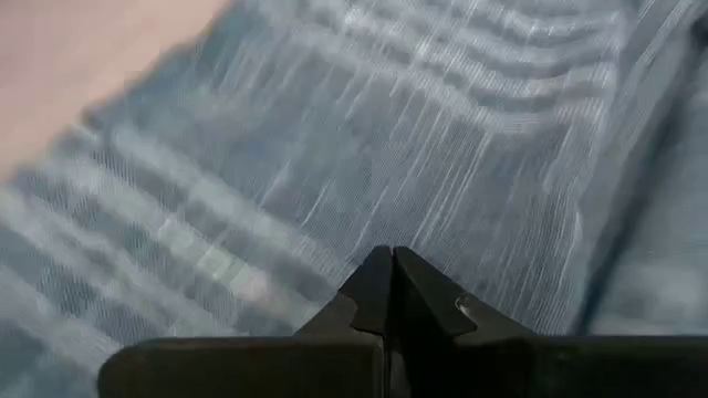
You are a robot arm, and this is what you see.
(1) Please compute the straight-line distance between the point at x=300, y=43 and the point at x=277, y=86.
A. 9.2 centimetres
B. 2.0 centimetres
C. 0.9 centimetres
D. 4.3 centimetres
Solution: B
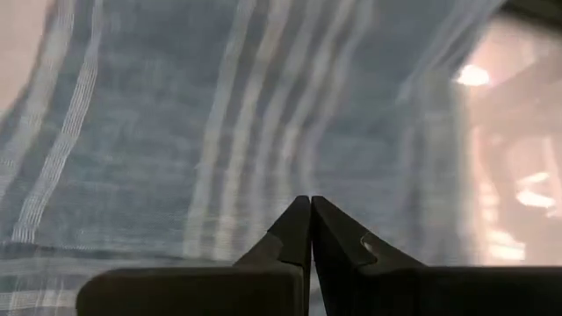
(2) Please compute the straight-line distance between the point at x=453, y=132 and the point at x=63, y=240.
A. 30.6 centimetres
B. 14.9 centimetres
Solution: A
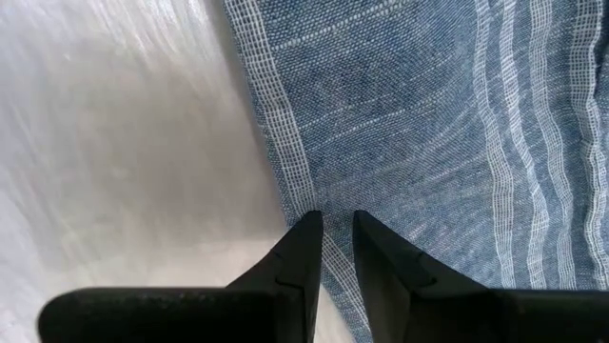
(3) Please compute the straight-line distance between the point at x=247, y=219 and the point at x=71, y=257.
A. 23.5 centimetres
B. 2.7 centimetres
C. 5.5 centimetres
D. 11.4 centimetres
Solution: C
